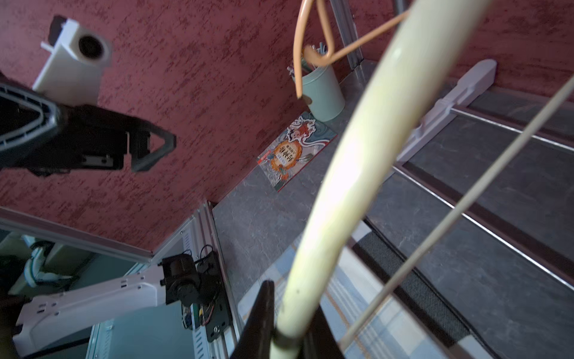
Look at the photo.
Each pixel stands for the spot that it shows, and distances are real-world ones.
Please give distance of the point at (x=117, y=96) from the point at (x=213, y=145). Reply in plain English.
Straight line: 25.7 cm.
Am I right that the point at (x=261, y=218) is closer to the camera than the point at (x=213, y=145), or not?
yes
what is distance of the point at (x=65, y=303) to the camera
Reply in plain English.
Its depth is about 32.8 cm.
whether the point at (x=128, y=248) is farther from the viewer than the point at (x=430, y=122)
yes
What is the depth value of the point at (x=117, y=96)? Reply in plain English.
Maybe 49.1 cm.
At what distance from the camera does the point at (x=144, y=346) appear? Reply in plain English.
About 55.8 cm from the camera.
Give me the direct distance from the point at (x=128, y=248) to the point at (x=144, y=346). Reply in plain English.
About 29.6 cm apart.
